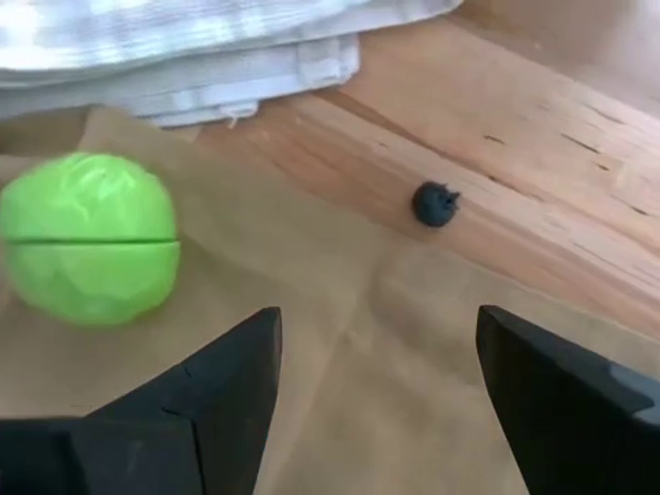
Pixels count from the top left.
Question: Would a 32 millimetres advance of the gripper push its fingertips past the spot where they're even with the cloth located at 387,431? True or false?
Answer: true

Question: To line up with the tiny dark ball located at 433,204, should the gripper head left or head right?
Answer: right

Question: Which horizontal direction in the frame leads the light green ball located at 84,219 to the cloth located at 387,431?
Answer: right

Question: I need the gripper to get closer to the cloth located at 387,431. In the image, should it go down or up?
Answer: down

